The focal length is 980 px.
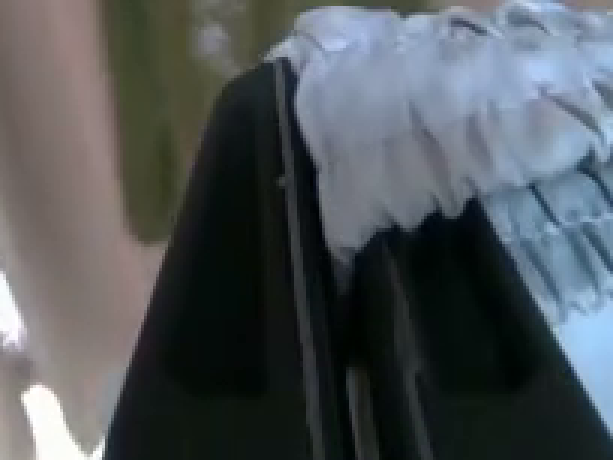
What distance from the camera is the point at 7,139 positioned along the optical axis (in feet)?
2.363

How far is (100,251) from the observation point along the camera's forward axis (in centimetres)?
84.3

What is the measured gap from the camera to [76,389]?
37.39 inches

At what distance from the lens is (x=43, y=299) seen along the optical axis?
33.30 inches
